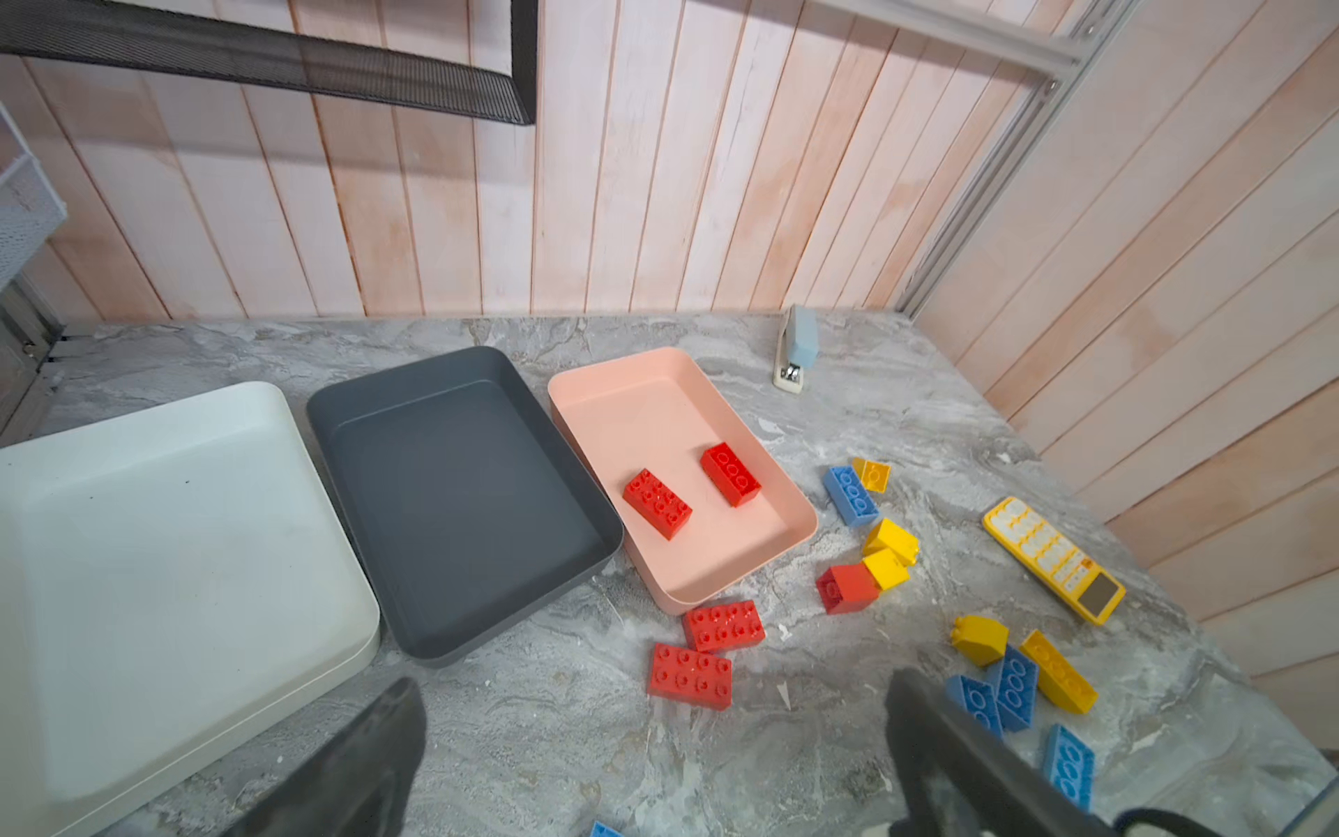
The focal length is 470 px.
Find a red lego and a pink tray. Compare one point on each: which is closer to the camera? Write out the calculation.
Red lego: at (690, 675), depth ~ 36.6 cm
Pink tray: at (639, 411), depth ~ 55.4 cm
Comparison: 36.6 < 55.4
Closer: red lego
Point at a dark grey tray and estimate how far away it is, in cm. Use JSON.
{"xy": [481, 518], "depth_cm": 42.6}
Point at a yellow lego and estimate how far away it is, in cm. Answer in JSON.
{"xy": [1062, 684], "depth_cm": 43.1}
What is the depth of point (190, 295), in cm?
50.8
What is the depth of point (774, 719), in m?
0.38
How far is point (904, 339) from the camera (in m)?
0.81
